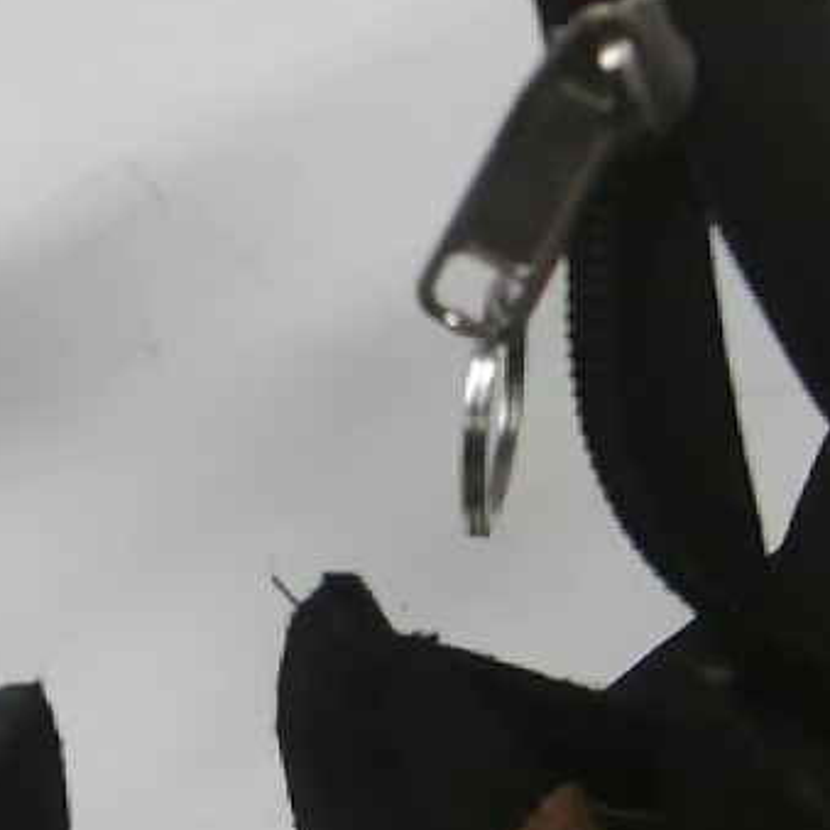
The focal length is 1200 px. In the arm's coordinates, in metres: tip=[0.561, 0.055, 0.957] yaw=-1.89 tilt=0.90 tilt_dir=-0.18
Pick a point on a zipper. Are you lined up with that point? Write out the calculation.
Zipper: pixel (549, 157)
Where the gripper would land if it went straight down: (394, 827)
Offset right in the image ≈ 0.021 m
Offset up in the image ≈ 0.031 m
Image right, in the arm's axes = (cos(yaw), sin(yaw)) = (cos(-1.89), sin(-1.89)) = (-0.314, -0.949)
Image up, in the arm's axes = (-sin(yaw), cos(yaw)) = (0.949, -0.314)
Move = offset right × image right + offset up × image up = 0.021 × (-0.314, -0.949) + 0.031 × (0.949, -0.314) = (0.023, -0.030) m
Goal = tip + move = (0.561, 0.055) + (0.023, -0.030) = (0.584, 0.025) m
Length of the move = √(0.023² + (-0.030)²) = 0.038 m
Lined up (within 0.02 m)? 0.038 ≥ 0.02, so no
